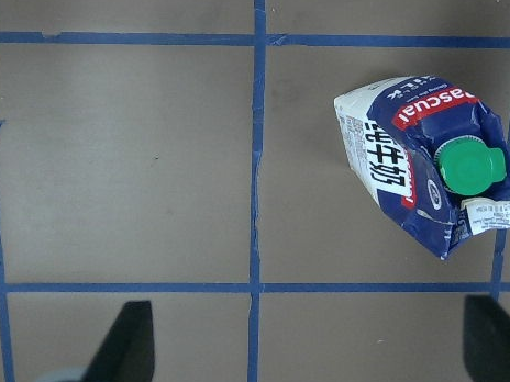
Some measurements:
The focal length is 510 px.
Along where the gripper points, the separation between its tips and the green cap is 0.125 m.
For alignment with the green cap, the direction of travel is right.
Seen from the wrist camera, the green cap sits off the gripper axis vertically, at 0.021 m up.
